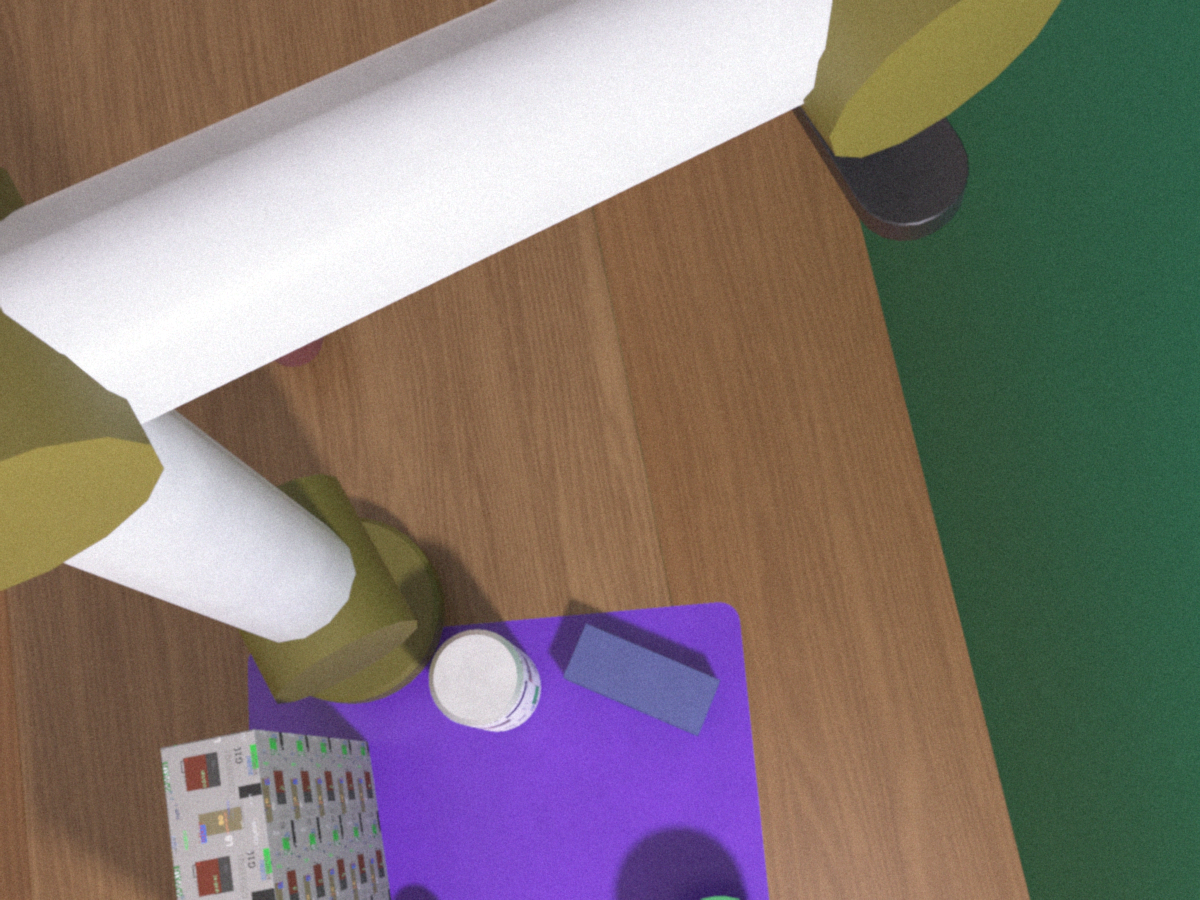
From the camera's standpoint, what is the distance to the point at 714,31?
50.1 cm

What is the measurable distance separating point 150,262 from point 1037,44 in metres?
0.821

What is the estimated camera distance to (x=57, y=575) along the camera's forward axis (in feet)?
3.651

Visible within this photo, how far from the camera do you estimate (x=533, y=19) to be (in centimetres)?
49.0

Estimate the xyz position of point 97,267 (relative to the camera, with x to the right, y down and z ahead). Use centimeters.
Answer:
(-16.2, -5.9, 44.5)

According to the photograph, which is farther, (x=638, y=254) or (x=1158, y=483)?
(x=638, y=254)

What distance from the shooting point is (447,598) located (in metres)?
1.088

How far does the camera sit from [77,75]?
1.216m

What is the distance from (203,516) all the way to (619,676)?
18.55 inches

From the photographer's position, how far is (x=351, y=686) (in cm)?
104.2

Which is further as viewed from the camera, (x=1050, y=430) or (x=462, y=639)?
(x=1050, y=430)

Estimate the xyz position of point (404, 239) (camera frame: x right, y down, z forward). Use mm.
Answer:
(-68, -73, 480)

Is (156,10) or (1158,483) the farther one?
(156,10)

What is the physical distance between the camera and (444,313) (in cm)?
114.3

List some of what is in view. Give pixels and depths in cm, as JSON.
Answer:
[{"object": "block", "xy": [641, 679], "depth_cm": 102.8}]

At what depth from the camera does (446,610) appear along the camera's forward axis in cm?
108.6

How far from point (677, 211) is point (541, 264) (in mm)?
782

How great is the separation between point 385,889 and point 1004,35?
2.476 feet
